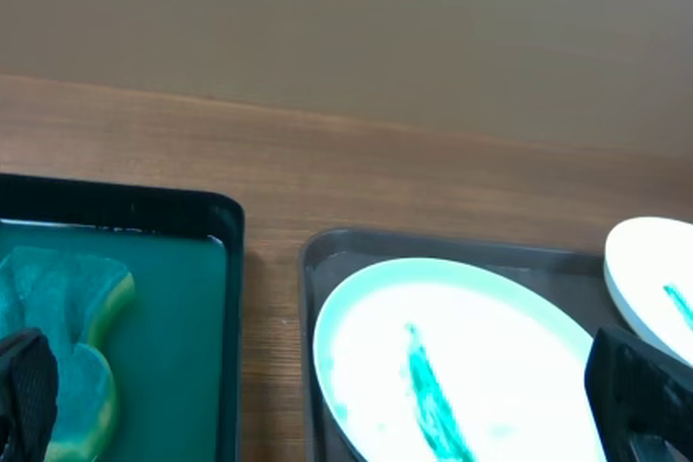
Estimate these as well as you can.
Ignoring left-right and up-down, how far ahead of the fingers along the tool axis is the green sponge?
166 mm.
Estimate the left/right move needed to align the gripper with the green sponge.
Left 152 mm.
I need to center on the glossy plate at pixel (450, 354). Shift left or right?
Right.
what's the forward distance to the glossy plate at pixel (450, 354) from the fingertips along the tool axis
192 mm.
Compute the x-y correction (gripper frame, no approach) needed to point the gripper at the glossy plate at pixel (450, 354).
Right 85 mm and down 194 mm.
